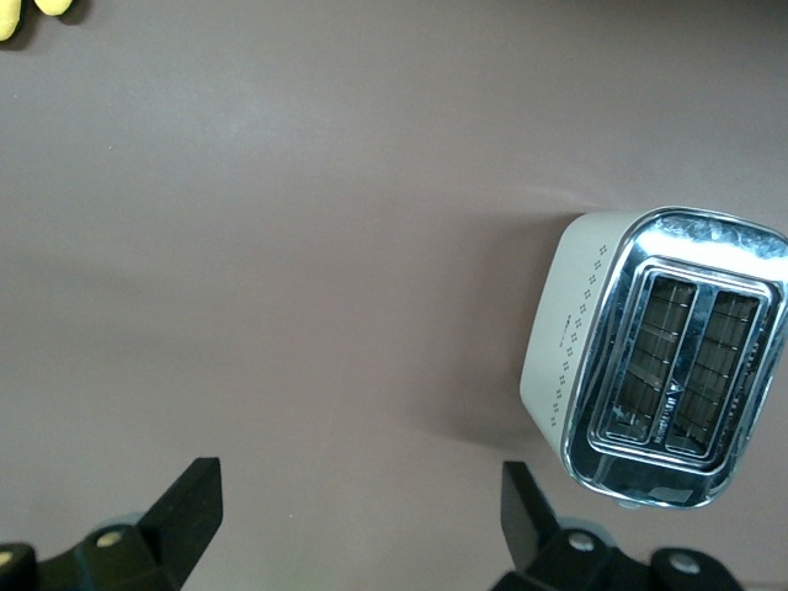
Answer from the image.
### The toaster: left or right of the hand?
My answer: right.

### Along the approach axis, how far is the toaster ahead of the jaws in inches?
9.3 in or so.

